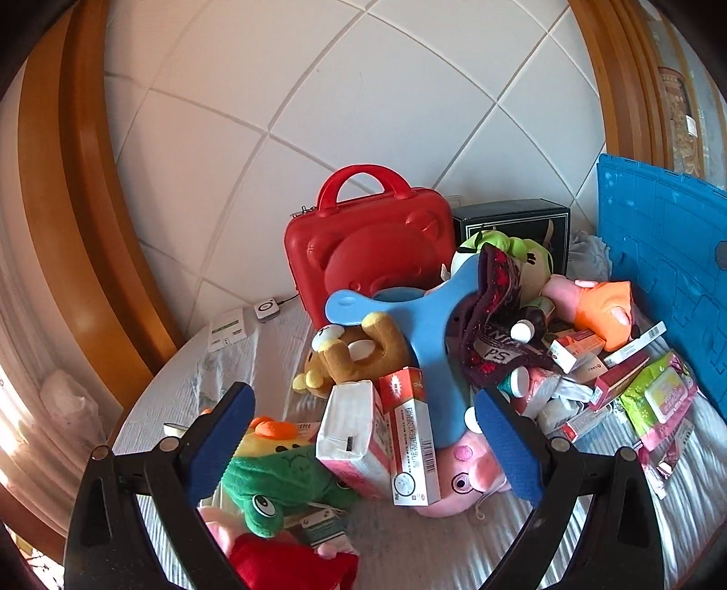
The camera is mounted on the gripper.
**How far is pixel [384, 490] from me, looking through this camera (centimeters)? Just the number.**
23.2

**Compute the norm of the vector from pixel [318, 130] to pixel [587, 386]. I need it in centimeters. Just the number.**
70.4

**How far away does pixel [318, 130] sit from the point where this was shot (centimeters)? Just the number.**
54.8

**Judging by depth only, is pixel [171, 317] nearer to the viewer than pixel [382, 249]?**
no

**How far back is pixel [298, 97] relative to pixel [587, 386], as seen by the camera (centimeters)? Just the number.**
23.6

